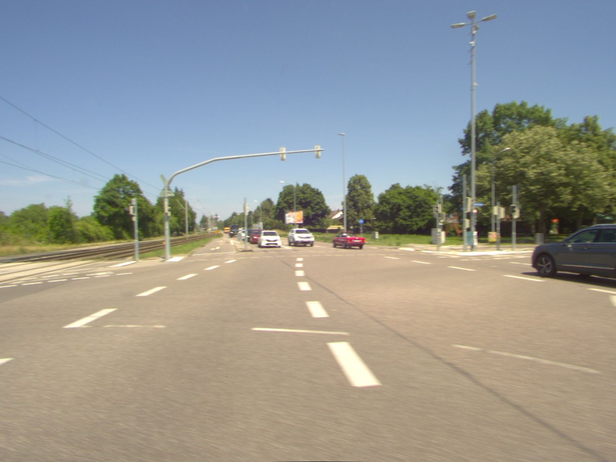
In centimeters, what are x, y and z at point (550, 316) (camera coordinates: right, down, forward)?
(421, 143, 643)

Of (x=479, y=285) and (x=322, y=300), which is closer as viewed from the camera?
(x=322, y=300)

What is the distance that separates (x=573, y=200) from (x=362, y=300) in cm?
3745

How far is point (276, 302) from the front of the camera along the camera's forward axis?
26.0ft

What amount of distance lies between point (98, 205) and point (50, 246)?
1014 inches

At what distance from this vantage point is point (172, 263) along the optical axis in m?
18.4

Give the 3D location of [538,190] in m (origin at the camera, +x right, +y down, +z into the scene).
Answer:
(21.66, -3.64, 35.09)

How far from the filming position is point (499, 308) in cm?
708

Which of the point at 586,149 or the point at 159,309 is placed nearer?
the point at 159,309

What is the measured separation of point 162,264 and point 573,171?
37794 millimetres

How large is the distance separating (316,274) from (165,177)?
13875mm

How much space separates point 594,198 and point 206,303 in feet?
127

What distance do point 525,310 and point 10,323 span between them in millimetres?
9232

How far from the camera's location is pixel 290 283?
35.2ft

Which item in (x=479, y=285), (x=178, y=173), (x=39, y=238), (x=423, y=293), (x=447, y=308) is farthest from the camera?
(x=39, y=238)

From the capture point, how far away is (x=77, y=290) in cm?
1036

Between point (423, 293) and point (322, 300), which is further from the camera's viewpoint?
point (423, 293)

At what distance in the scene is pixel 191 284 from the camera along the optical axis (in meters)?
10.8

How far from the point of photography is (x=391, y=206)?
76.4 meters

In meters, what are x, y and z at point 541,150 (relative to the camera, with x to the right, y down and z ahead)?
(25.07, -8.32, 40.13)

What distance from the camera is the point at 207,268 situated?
15.2 metres

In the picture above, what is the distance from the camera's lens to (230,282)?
11103 millimetres

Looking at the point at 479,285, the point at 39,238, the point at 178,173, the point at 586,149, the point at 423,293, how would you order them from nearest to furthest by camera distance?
the point at 423,293 < the point at 479,285 < the point at 178,173 < the point at 586,149 < the point at 39,238
